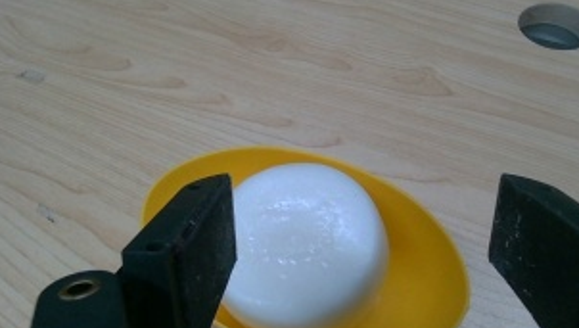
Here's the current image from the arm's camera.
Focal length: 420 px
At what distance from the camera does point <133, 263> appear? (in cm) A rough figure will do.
7 cm
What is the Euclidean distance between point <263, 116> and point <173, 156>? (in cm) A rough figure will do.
6 cm
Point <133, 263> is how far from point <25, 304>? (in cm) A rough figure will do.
19 cm
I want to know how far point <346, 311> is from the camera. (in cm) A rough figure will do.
13 cm
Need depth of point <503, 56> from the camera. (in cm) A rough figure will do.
27 cm
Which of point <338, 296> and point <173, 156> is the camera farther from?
point <173, 156>
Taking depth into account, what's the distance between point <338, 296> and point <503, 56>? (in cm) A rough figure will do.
22 cm
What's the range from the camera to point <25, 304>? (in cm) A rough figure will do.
22 cm
